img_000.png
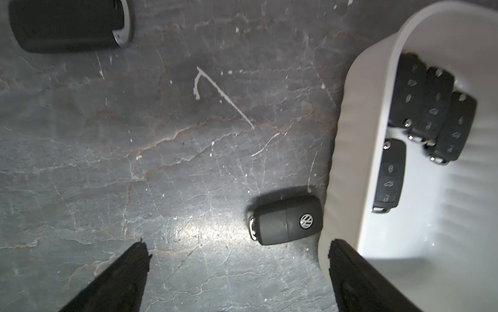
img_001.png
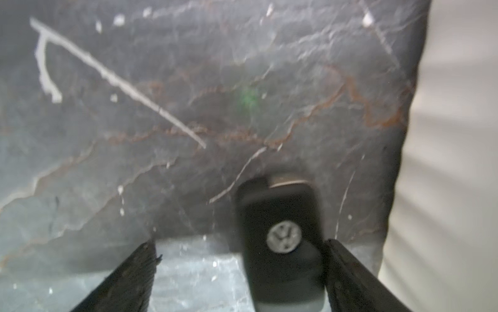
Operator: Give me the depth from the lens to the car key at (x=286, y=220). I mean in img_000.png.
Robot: 195 millimeters
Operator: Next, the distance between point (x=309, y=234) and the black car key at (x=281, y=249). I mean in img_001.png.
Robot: 12 millimeters
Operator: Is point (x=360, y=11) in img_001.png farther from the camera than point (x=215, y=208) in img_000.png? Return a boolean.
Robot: false
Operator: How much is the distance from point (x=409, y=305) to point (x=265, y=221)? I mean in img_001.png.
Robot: 60 millimeters
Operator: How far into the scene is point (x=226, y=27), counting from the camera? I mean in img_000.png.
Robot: 173 millimeters
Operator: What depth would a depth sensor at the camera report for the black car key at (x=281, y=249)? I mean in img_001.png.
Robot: 87 millimeters
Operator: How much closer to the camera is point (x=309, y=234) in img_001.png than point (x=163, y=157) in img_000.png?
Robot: 93 millimeters
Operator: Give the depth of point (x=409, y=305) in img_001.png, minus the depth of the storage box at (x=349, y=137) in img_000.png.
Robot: -92 millimeters
